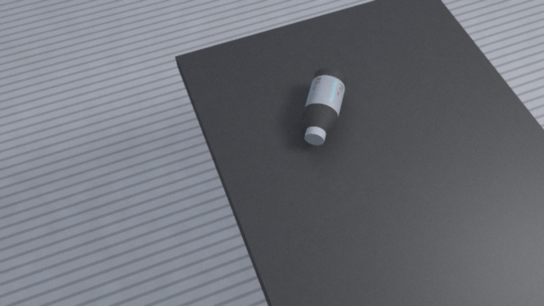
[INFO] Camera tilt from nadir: 31°
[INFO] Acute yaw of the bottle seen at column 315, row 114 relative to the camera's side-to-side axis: 75°
